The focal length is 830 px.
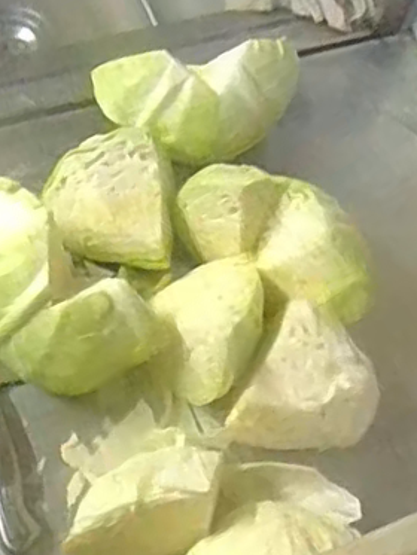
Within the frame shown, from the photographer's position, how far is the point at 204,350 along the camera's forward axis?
1.930 ft

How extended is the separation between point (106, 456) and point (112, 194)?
19.8cm

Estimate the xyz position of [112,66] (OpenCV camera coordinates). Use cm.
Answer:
(-7.7, -16.9, 66.5)

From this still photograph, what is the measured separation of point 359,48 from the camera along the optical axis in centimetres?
80.8

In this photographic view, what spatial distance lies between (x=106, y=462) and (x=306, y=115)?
38.2 cm

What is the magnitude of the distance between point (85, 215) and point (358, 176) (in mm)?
271

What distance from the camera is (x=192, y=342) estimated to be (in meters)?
0.60

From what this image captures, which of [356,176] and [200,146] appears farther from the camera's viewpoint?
[356,176]

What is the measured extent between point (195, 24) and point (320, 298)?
344 mm

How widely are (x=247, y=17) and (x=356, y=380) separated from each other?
404 millimetres

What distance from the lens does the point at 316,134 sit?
78.6 cm

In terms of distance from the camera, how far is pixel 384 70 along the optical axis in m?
0.80

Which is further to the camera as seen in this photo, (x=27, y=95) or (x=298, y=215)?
(x=27, y=95)

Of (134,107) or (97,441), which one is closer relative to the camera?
(97,441)

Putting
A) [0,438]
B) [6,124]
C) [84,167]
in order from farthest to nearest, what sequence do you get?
[6,124]
[84,167]
[0,438]

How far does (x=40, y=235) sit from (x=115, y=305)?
7.0 cm

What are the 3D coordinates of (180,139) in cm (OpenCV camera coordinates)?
(-2.3, -11.1, 67.2)

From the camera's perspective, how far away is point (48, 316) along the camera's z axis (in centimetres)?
54.5

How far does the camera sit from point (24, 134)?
724 mm

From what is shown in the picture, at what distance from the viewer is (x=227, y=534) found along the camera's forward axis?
531 mm

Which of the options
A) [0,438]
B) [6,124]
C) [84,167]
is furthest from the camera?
[6,124]

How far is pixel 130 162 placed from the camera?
2.092ft

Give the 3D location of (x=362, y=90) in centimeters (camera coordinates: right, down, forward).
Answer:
(14.1, -17.3, 79.0)
